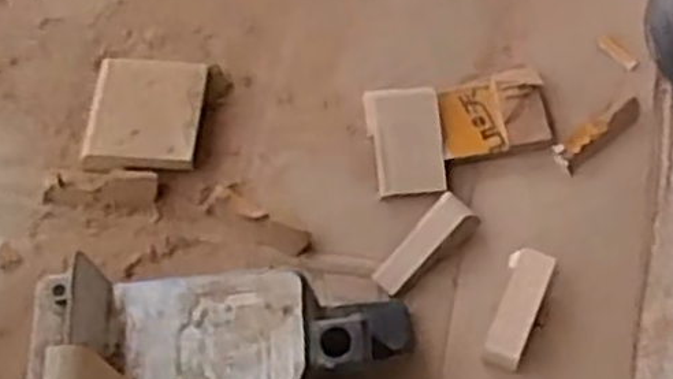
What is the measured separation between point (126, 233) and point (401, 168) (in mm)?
165

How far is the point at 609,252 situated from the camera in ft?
1.827

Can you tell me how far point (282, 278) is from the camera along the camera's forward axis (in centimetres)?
48.0

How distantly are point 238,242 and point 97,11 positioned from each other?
187 mm

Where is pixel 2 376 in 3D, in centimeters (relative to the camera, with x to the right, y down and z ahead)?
(-18.0, 10.2, 55.0)

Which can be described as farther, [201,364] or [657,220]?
[657,220]

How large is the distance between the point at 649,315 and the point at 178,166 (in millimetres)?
292

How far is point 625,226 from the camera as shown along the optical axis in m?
0.564

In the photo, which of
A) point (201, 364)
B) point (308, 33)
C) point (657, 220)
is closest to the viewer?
point (201, 364)

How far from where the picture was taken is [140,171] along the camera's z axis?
589 mm

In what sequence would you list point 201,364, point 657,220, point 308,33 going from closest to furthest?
point 201,364, point 657,220, point 308,33

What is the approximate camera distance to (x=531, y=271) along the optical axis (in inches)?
21.09

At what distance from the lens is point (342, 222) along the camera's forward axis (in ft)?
1.883

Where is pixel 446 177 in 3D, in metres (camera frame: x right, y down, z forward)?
(0.068, -0.007, 0.584)

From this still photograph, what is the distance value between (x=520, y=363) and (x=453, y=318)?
0.047 metres

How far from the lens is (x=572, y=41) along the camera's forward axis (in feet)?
2.030

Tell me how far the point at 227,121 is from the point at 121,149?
0.065m

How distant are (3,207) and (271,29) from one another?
193 millimetres

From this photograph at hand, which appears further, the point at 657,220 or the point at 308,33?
the point at 308,33

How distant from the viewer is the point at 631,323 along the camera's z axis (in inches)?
21.27

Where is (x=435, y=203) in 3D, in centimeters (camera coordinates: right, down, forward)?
(6.0, 0.8, 57.0)

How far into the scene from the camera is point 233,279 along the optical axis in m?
0.485
